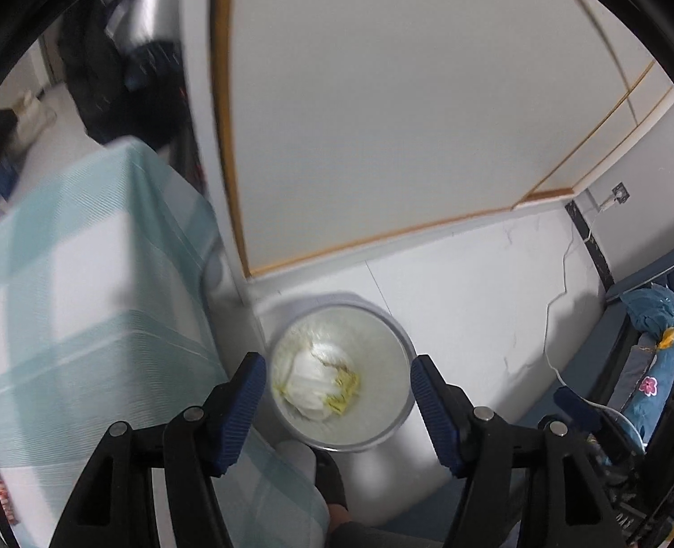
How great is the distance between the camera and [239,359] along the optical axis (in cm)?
52.1

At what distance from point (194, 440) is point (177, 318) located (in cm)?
16.4

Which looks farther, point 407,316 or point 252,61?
point 407,316

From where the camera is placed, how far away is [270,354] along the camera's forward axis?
319 millimetres

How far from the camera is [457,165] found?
39.2 centimetres

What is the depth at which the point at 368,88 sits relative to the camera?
0.672ft

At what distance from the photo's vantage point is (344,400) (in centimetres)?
46.3

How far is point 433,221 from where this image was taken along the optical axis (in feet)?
1.937

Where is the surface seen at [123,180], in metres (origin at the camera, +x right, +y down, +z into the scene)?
(-0.160, -0.074, 0.152)

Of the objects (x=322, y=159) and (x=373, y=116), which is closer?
(x=373, y=116)

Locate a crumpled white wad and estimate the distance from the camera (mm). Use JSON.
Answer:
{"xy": [313, 385], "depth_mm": 478}

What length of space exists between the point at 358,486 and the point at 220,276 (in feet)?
1.766

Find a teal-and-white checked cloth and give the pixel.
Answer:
(91, 277)

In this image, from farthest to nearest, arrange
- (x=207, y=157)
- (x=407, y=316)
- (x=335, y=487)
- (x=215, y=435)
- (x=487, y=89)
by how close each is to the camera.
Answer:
(x=407, y=316) > (x=335, y=487) > (x=487, y=89) > (x=207, y=157) > (x=215, y=435)

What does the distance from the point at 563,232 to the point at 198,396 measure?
1429 mm

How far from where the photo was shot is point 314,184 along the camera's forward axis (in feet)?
1.033

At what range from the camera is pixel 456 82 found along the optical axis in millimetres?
220

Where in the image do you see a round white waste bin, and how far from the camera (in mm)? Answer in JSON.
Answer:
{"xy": [400, 340], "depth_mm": 368}

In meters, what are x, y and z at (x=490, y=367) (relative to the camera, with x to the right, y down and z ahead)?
(0.405, 0.239, 0.615)

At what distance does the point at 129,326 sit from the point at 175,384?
44mm
